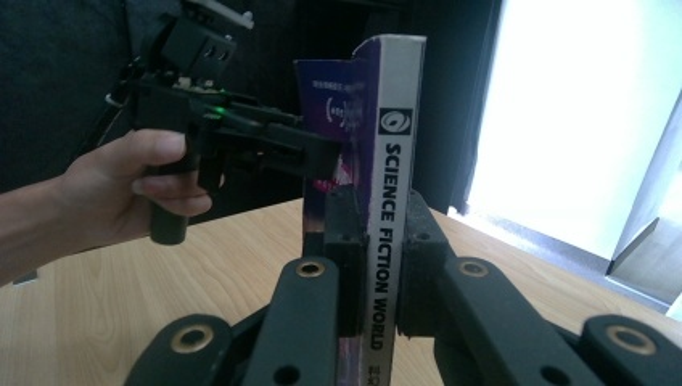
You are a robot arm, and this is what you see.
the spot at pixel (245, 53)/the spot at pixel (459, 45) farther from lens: spot at pixel (459, 45)
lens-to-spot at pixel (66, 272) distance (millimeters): 413
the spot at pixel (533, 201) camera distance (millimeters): 1765
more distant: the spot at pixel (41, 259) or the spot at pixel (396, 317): spot at pixel (41, 259)
